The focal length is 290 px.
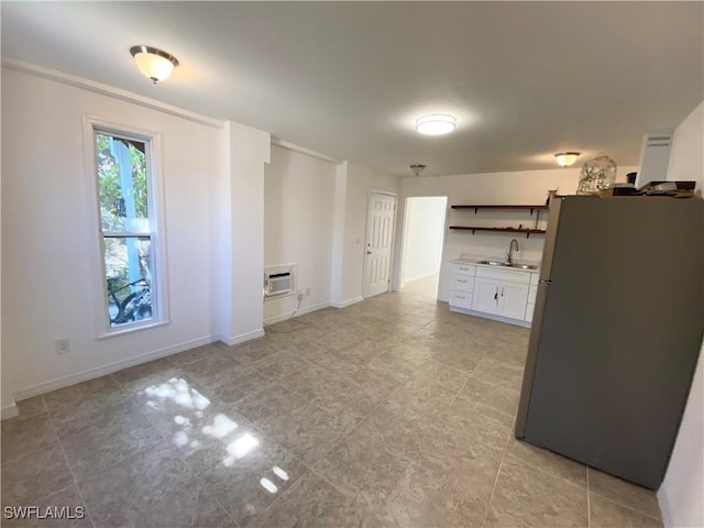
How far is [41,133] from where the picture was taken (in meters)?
2.09

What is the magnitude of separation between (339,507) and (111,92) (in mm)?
3275

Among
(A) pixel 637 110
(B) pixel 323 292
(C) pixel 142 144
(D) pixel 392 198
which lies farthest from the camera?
(D) pixel 392 198

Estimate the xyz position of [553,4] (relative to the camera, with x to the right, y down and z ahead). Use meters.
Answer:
(0.84, -1.08, 1.21)

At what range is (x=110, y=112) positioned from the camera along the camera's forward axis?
7.73 feet

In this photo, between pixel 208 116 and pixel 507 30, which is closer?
pixel 507 30

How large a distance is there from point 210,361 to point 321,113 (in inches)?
102

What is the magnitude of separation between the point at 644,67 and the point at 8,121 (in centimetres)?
397

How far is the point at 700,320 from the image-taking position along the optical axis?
1536mm

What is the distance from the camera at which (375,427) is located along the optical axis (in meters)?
2.10

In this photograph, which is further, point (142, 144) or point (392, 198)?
point (392, 198)

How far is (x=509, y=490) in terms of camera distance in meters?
1.66

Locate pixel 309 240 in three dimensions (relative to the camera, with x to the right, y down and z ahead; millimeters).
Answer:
(-646, -361, 4445)

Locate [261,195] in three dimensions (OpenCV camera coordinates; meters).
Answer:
(-1.02, -0.77, 3.27)

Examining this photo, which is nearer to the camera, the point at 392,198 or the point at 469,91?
the point at 469,91

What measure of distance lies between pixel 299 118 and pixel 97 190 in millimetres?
1796

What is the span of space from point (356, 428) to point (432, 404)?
0.71 metres

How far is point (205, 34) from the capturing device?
1537mm

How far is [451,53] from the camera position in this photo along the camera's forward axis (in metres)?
1.59

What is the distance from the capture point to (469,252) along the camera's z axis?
5266 millimetres

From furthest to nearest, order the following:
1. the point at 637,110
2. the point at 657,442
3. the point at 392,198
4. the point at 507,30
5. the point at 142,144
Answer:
the point at 392,198 → the point at 142,144 → the point at 637,110 → the point at 657,442 → the point at 507,30

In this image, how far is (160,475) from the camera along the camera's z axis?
163 cm

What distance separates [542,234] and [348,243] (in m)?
3.08
